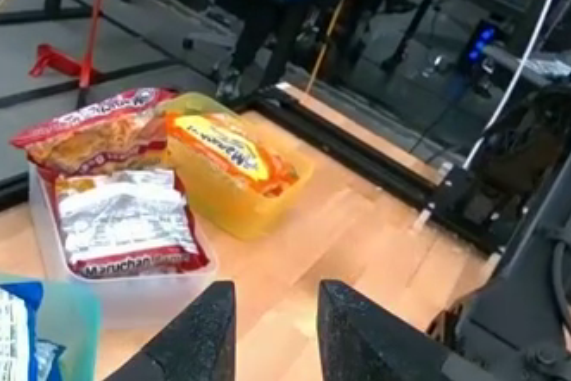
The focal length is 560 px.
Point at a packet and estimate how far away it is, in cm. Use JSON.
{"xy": [107, 138], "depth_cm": 47.0}
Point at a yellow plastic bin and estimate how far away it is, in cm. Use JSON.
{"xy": [245, 212], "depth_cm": 58.3}
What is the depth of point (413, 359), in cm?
7.2
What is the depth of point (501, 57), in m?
1.19
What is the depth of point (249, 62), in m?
2.89
